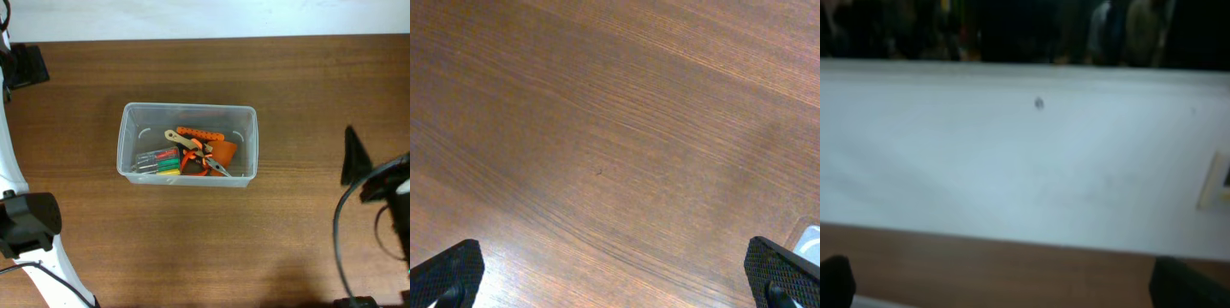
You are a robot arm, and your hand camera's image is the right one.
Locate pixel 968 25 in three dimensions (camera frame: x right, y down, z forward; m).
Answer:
(-0.103, -0.232, 0.556)

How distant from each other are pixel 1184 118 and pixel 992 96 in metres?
0.349

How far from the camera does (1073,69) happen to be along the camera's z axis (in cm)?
57.7

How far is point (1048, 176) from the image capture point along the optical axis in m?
0.644

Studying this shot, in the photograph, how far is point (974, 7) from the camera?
0.543m

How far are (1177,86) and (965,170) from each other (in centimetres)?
42.6

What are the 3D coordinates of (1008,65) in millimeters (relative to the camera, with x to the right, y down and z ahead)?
(-32, -166, 583)

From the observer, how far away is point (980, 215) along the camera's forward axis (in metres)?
0.696

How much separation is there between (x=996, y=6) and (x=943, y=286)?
52.7 cm

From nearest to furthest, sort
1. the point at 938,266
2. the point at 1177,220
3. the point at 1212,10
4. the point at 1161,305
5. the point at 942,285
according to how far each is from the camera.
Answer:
the point at 1161,305 → the point at 1212,10 → the point at 942,285 → the point at 938,266 → the point at 1177,220

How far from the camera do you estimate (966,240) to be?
2.325 ft

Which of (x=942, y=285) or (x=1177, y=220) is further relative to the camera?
(x=1177, y=220)

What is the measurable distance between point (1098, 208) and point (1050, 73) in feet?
0.988

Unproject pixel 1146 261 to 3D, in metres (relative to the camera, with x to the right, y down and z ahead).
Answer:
(0.262, 0.234, 0.691)

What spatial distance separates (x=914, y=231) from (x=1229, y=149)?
67.7cm

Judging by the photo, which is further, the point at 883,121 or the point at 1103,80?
the point at 883,121

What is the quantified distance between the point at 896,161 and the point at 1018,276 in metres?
0.351

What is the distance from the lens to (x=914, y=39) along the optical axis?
57.0cm

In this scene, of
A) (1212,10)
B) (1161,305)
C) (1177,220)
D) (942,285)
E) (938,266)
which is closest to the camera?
(1161,305)

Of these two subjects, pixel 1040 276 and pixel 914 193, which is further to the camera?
pixel 914 193

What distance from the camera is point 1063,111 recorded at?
0.583 metres

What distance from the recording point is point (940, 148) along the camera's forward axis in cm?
62.9

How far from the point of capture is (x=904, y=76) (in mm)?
568
